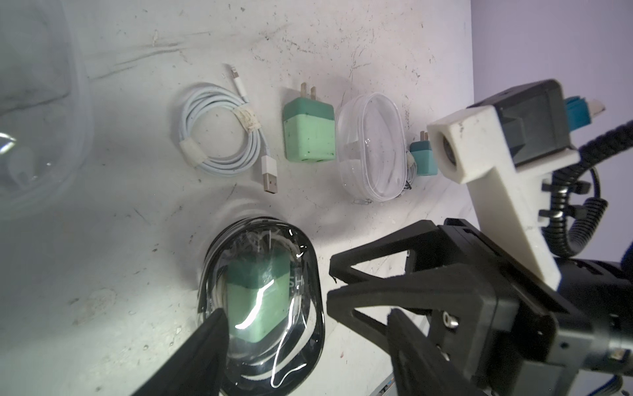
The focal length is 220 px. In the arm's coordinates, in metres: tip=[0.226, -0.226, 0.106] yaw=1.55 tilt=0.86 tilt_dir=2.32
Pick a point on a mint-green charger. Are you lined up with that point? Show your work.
Mint-green charger: at (256, 301)
Going straight down, the gripper lands at: (260, 293)
Error right in the picture: about -0.002 m
Error up in the picture: about -0.004 m
Picture right, in the arm's axes = (cos(yaw), sin(yaw)) = (cos(1.55), sin(1.55)) = (0.021, 1.000)
Picture up, in the arm's axes = (-sin(yaw), cos(yaw)) = (-1.000, 0.021)
Move = error right * picture right + error up * picture up = -0.002 * (0.021, 1.000) + (-0.004) * (-1.000, 0.021) = (0.004, -0.002) m
New position = tip + move = (0.226, -0.226) + (0.004, -0.002) = (0.230, -0.228) m
Distance to move = sqrt(0.004^2 + (-0.002)^2) = 0.004 m
Lined up (within 0.02 m)? 0.004 < 0.02, so yes
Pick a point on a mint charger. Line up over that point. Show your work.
Mint charger: at (308, 134)
Going straight down, the gripper lands at: (260, 293)
Error right in the picture: about 0.047 m
Error up in the picture: about 0.103 m
Picture right, in the arm's axes = (cos(yaw), sin(yaw)) = (cos(1.55), sin(1.55)) = (0.021, 1.000)
Picture up, in the arm's axes = (-sin(yaw), cos(yaw)) = (-1.000, 0.021)
Move = error right * picture right + error up * picture up = 0.047 * (0.021, 1.000) + 0.103 * (-1.000, 0.021) = (-0.102, 0.049) m
New position = tip + move = (0.226, -0.226) + (-0.102, 0.049) = (0.124, -0.177) m
Distance to move = sqrt((-0.102)^2 + 0.049^2) = 0.113 m
Lined up already (within 0.02 m)? 0.113 >= 0.02, so no
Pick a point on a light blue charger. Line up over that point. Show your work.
Light blue charger: at (423, 161)
Going straight down, the gripper lands at: (260, 293)
Error right in the picture: about 0.266 m
Error up in the picture: about 0.116 m
Picture right, in the arm's axes = (cos(yaw), sin(yaw)) = (cos(1.55), sin(1.55)) = (0.021, 1.000)
Picture up, in the arm's axes = (-sin(yaw), cos(yaw)) = (-1.000, 0.021)
Move = error right * picture right + error up * picture up = 0.266 * (0.021, 1.000) + 0.116 * (-1.000, 0.021) = (-0.110, 0.268) m
New position = tip + move = (0.226, -0.226) + (-0.110, 0.268) = (0.116, 0.042) m
Distance to move = sqrt((-0.110)^2 + 0.268^2) = 0.290 m
Lined up already (within 0.02 m)? 0.290 >= 0.02, so no
